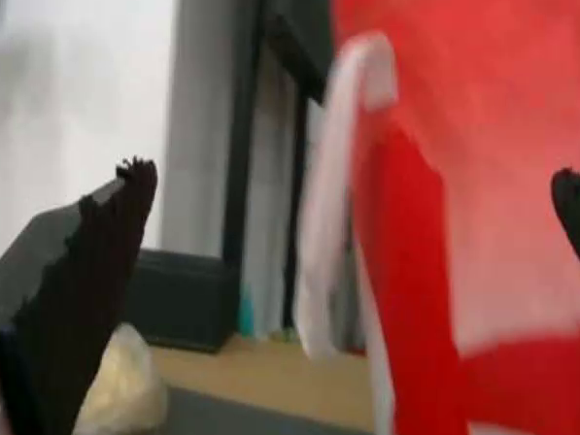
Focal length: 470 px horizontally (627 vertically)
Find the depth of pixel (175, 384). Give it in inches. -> ~24.1 in
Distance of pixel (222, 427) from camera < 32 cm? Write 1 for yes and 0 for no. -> 0
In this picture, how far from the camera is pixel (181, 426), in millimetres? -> ~511 mm
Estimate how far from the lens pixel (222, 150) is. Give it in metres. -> ~1.152 m
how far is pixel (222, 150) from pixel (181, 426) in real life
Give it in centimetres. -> ~70.3 cm
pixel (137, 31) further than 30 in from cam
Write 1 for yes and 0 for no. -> 1
